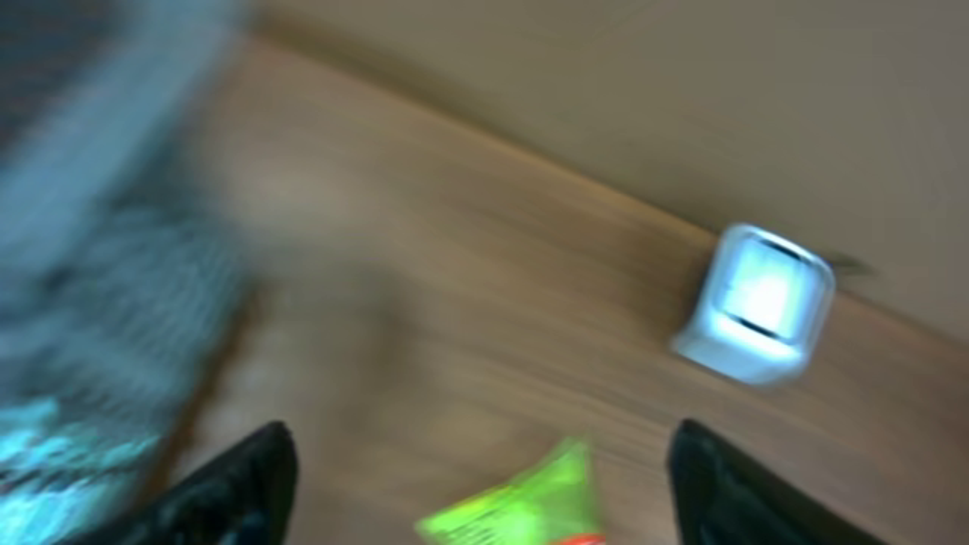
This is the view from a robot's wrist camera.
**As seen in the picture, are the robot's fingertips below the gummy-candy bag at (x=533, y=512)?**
no

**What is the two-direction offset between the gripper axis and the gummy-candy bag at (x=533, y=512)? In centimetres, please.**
right by 3.7 centimetres, down by 25.4 centimetres

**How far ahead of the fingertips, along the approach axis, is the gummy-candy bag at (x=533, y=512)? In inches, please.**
approximately 7.2 inches

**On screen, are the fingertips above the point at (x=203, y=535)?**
yes

